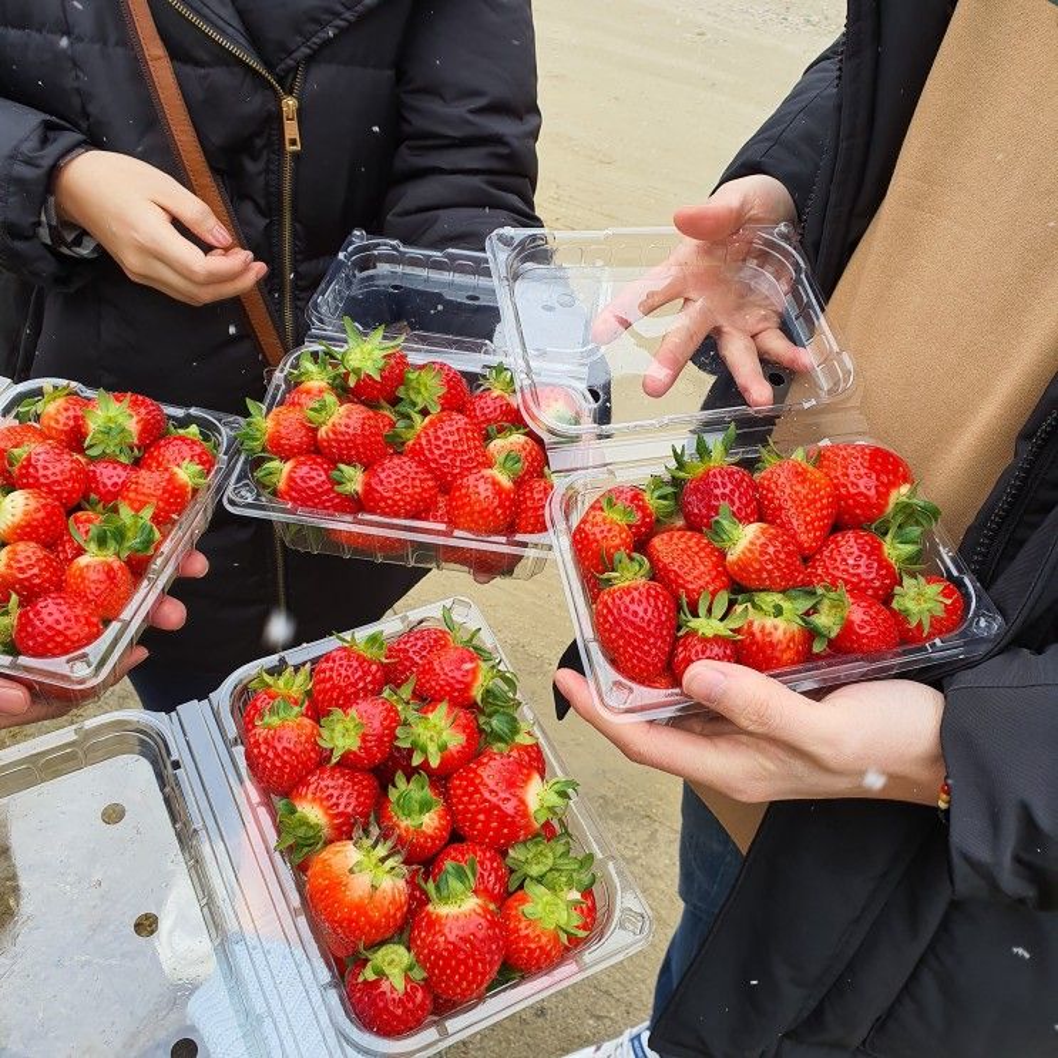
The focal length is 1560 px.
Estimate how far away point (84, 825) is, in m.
0.683
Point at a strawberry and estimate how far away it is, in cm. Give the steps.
Location: (457, 936)
Edges: (452, 863), (462, 998)
Size in the image = √((462 − 452)² + (998 − 863)²) = 135 px
Physical size ≈ 5.2 cm
Distance from the camera = focal length × physical size ÷ size in the image = 1560 × 5.2 ÷ 135 = 60.1 cm
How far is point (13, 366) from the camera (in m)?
0.818
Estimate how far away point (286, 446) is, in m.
0.747
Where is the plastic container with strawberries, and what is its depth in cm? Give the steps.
Location: (719, 473)
Edges: (548, 234), (865, 678)
Size in the image = √((865 − 548)² + (678 − 234)²) = 546 px
Physical size ≈ 22.9 cm
Distance from the camera = focal length × physical size ÷ size in the image = 1560 × 22.9 ÷ 546 = 65.4 cm
